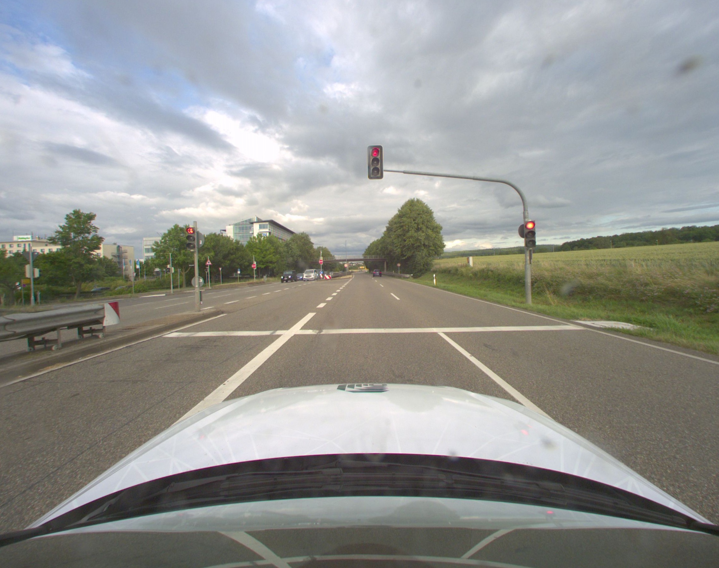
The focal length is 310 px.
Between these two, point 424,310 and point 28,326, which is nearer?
point 28,326

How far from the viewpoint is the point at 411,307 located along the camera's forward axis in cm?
1212

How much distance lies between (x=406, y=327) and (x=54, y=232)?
57892 millimetres

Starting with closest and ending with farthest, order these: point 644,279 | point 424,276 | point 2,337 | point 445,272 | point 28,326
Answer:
point 2,337 → point 28,326 → point 644,279 → point 445,272 → point 424,276

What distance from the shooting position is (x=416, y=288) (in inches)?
920

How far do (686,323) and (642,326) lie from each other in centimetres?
226

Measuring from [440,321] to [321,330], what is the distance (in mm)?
3420

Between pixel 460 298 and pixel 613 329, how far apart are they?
8.31m

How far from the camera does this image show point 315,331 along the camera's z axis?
765cm

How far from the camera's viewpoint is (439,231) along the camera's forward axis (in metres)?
51.4

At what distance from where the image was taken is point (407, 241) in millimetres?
48363

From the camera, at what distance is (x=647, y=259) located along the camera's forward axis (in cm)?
1914

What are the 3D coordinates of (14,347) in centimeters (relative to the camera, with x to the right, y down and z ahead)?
(-810, 147, 721)

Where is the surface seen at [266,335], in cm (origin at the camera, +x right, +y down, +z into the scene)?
(-224, 122, 737)

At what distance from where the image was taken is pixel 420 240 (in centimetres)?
4760

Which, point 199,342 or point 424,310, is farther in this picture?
point 424,310

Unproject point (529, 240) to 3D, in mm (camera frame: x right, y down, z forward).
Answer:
(7022, -1773, 12537)

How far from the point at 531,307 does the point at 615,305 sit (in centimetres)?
345

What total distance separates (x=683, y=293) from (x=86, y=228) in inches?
2421

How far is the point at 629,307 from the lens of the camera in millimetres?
11093

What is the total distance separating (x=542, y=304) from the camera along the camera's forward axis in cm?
1194

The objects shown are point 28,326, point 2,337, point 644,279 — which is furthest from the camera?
point 644,279

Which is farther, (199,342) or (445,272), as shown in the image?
(445,272)
